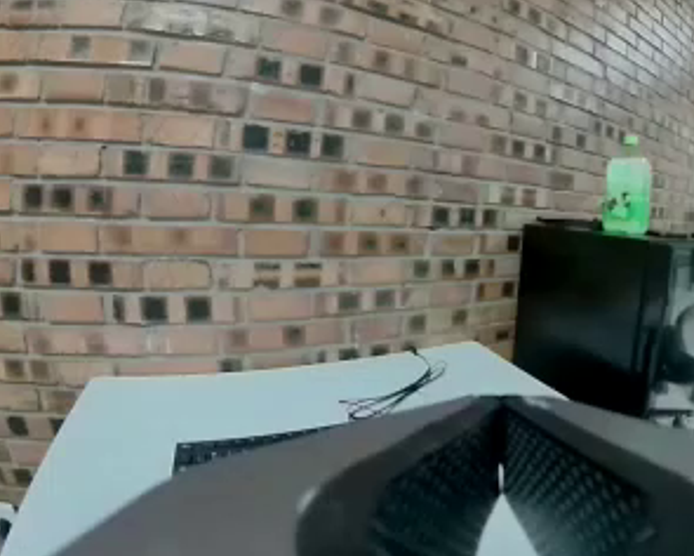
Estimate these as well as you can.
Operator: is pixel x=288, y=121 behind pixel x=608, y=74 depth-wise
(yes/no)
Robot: No.
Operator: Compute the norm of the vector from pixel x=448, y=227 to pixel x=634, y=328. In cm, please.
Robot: 43.4
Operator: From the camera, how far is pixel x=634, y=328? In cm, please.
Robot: 49.1
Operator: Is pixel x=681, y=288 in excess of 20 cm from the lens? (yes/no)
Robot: Yes.
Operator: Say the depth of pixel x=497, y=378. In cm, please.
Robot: 64.1
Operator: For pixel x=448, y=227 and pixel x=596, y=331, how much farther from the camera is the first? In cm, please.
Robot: 16.0
